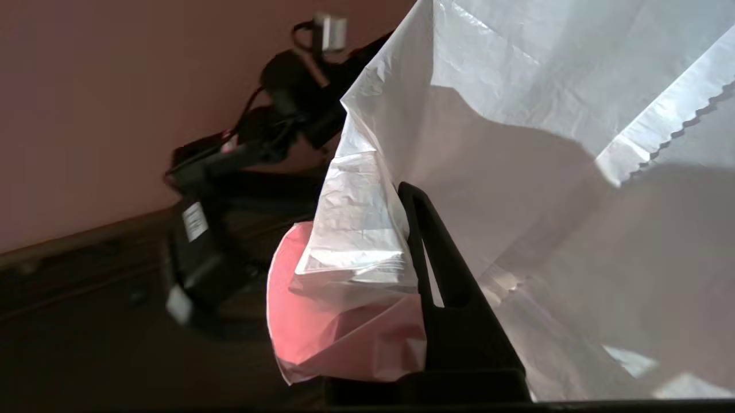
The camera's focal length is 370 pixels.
The depth of point (283, 135) is 47.4 cm.
Point (256, 158) is at a depth of 49.5 cm.
The distance from the camera to point (238, 38) is 67.6 cm.
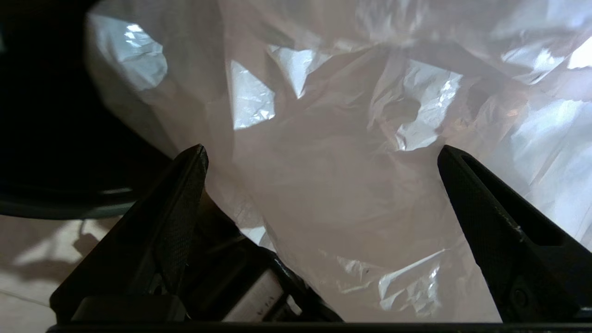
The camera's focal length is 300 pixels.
The depth of point (38, 265) is 42.9 cm.
Point (87, 239) is at a depth of 46.8 cm.
The distance from the camera to point (38, 271) is 43.1 cm.
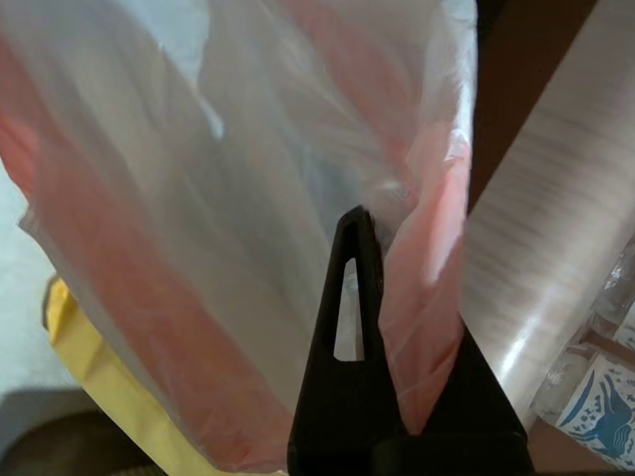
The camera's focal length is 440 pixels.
The depth of point (59, 449) is 49.0 cm.
Point (31, 408) is at a depth of 49.7 cm.
The distance from the camera to point (624, 196) is 20.7 cm.
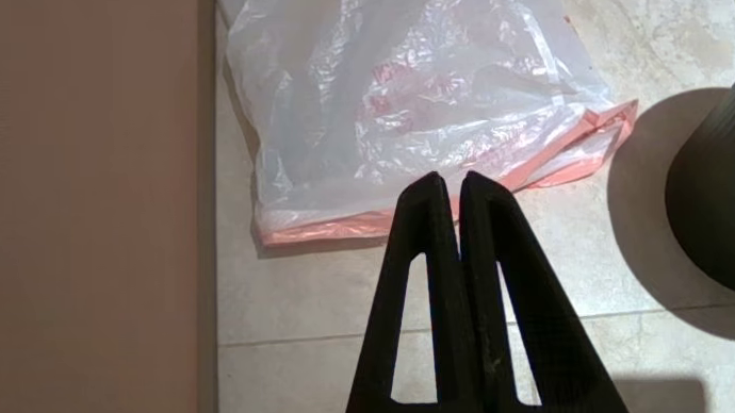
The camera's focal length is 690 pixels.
The depth of point (639, 276) is 69.4 cm.
Point (339, 354) is at a depth of 66.7 cm.
The distance from the camera to point (11, 65) is 38.9 cm.
